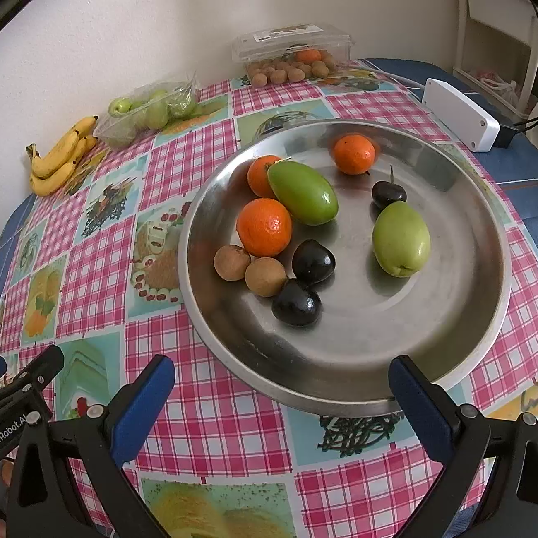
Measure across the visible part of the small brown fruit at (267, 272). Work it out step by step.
Actual size ≈ 2.6 cm
Opposite edges: (253, 292), (277, 260)
Apparent size = √((277 − 253)² + (292 − 260)²) = 40 px
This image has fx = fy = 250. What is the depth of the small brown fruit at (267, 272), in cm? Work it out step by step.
Depth = focal length × actual size / apparent size = 250 × 2.6 / 40 = 16.2 cm
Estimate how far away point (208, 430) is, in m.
0.143
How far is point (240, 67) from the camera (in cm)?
34.6
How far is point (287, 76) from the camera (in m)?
0.303
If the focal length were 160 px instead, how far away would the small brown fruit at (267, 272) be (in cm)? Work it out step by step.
Depth = focal length × actual size / apparent size = 160 × 2.6 / 40 = 10.4 cm
